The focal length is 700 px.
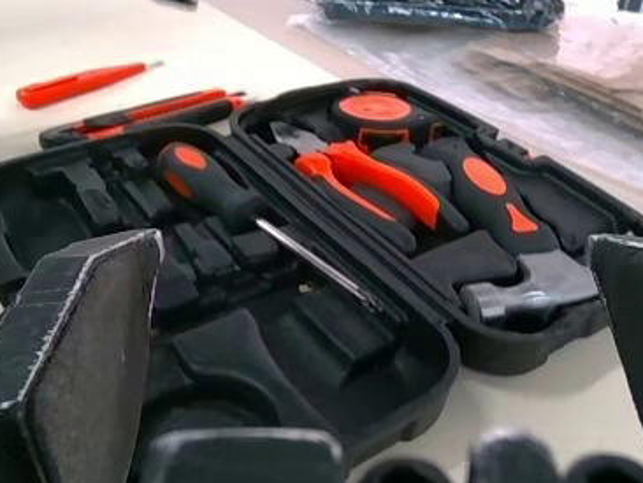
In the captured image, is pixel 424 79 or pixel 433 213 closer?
pixel 433 213

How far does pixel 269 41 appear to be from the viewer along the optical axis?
614 millimetres

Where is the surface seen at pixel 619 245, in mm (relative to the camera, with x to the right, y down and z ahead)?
(41, 0, 95)

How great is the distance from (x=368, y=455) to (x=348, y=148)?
20.3 centimetres

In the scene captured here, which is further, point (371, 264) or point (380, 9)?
point (380, 9)

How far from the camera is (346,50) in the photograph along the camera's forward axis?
60.7 centimetres

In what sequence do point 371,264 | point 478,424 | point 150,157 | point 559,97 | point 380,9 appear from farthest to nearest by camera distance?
point 380,9 → point 559,97 → point 150,157 → point 371,264 → point 478,424

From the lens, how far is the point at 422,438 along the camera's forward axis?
0.863 ft

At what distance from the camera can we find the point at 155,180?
37.9cm

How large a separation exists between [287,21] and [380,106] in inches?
10.29

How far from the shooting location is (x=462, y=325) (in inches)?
11.00

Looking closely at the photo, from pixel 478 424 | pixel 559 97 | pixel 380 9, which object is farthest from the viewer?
pixel 380 9

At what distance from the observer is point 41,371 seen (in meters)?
0.06

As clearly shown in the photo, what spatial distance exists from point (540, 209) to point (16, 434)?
1.103 feet

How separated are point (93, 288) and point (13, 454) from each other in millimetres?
20

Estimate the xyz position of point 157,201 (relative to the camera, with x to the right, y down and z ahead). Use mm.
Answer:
(-85, -22, 363)

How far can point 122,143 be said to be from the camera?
39.5 centimetres

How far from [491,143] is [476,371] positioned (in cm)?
16.7

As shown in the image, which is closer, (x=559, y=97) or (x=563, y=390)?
(x=563, y=390)

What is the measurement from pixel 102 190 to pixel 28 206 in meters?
0.04

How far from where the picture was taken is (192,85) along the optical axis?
529 mm

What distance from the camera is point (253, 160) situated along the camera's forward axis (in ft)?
1.25

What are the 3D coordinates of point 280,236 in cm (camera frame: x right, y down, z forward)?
(-1.9, -0.3, 32.6)
